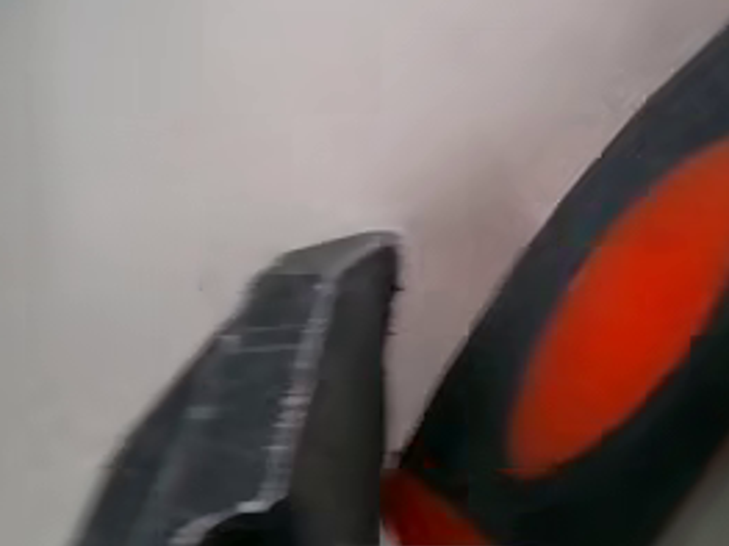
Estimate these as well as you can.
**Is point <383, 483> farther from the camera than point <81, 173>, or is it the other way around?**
Point <81, 173>

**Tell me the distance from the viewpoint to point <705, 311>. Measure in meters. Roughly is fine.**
0.09 m

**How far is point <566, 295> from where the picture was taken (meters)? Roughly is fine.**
0.09 m

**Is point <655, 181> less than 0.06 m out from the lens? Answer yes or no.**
No

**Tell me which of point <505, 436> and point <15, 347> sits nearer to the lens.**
Point <505, 436>

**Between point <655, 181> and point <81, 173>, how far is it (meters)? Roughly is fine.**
0.07 m

